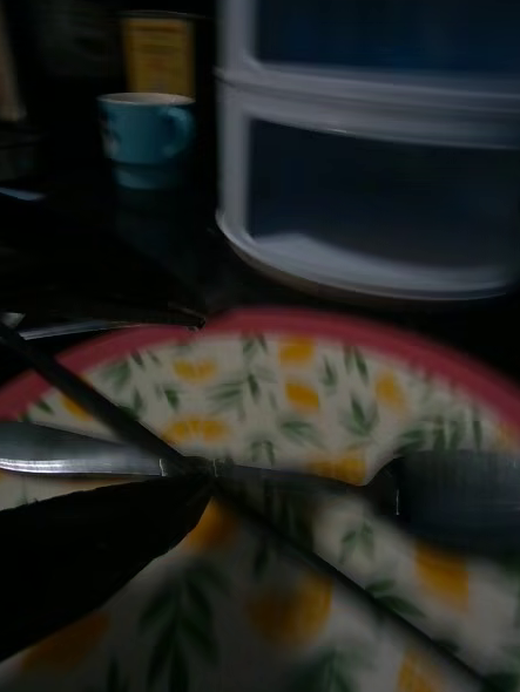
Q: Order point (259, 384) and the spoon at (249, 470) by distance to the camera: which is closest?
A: The spoon at (249, 470)
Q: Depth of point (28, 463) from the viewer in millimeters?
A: 141 mm
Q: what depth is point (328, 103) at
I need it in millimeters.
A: 251 mm
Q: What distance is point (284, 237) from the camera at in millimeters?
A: 304 mm
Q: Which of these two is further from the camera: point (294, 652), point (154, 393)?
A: Point (154, 393)
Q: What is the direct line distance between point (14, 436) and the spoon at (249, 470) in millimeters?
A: 74 mm
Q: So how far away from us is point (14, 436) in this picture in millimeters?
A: 149 mm
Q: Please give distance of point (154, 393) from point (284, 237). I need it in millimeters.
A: 161 mm
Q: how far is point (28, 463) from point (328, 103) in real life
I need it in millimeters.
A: 222 mm
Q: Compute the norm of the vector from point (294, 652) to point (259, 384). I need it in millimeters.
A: 98 mm
